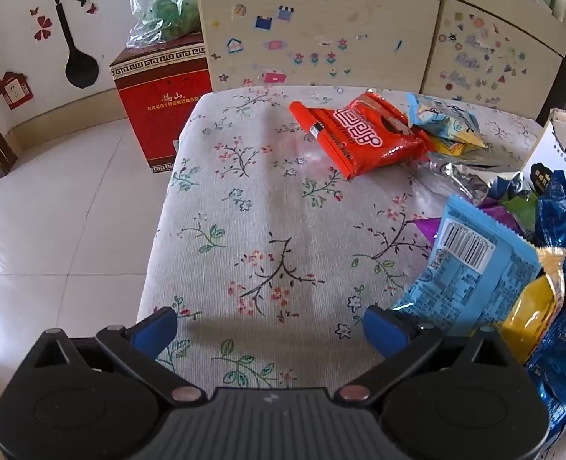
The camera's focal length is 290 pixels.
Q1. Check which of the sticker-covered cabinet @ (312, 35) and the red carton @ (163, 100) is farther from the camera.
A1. the red carton

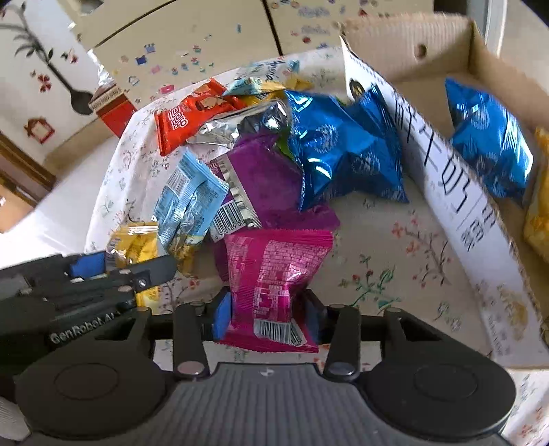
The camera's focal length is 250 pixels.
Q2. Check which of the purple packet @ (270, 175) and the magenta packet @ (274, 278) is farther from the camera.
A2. the purple packet

